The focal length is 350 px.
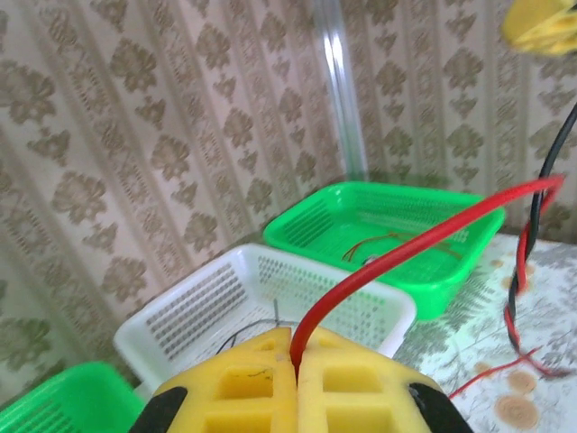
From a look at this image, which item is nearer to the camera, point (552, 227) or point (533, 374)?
point (533, 374)

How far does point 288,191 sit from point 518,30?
0.567 m

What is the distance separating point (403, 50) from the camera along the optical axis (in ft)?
2.195

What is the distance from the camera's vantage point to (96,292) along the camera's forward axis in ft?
1.619

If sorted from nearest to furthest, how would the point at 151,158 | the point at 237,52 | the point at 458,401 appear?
1. the point at 458,401
2. the point at 151,158
3. the point at 237,52

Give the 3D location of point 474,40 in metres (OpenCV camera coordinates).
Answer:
(0.308, -0.297, 0.584)

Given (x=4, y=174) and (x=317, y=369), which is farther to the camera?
(x=4, y=174)

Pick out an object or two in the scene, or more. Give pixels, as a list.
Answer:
- red cable [406, 248]

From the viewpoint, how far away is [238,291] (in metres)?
0.624

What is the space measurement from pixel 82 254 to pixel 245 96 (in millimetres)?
369

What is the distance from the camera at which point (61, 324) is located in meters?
0.467

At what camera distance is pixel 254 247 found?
61.5 centimetres

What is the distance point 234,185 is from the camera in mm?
640

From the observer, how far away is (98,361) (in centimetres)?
50.7

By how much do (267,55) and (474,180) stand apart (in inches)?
18.57

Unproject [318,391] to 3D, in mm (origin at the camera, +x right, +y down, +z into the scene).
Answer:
(5, 31, 63)

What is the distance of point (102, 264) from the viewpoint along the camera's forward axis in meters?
0.493

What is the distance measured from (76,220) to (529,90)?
28.08 inches
